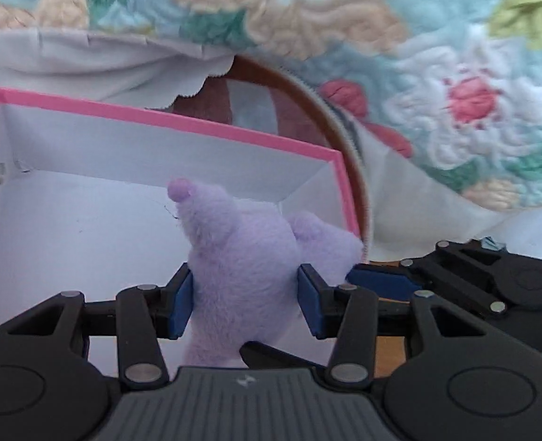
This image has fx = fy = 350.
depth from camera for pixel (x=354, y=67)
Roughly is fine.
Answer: 233 mm
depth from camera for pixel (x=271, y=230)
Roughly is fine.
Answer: 134 mm
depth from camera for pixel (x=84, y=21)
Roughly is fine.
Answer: 224 mm
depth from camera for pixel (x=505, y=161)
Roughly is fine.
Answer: 254 mm
